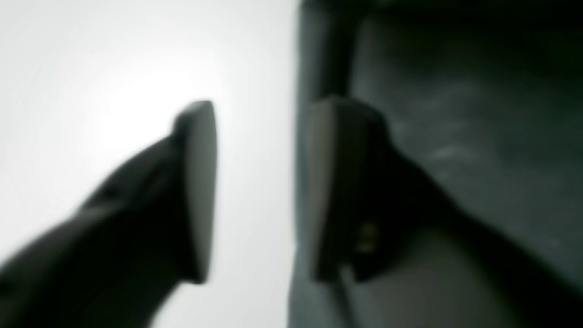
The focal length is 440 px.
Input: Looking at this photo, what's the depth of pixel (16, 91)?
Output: ~8.7 inches
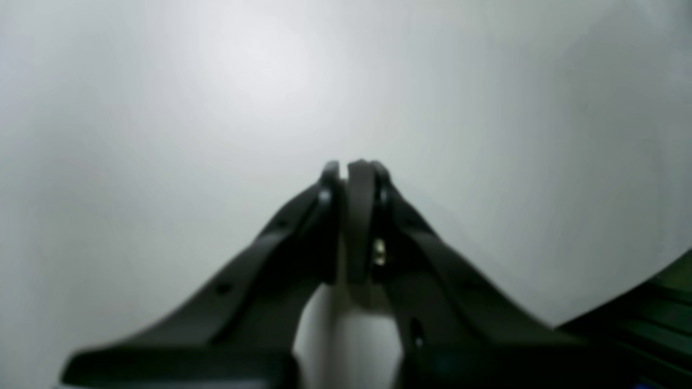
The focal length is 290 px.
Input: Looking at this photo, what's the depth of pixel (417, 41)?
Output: ~5.2 inches
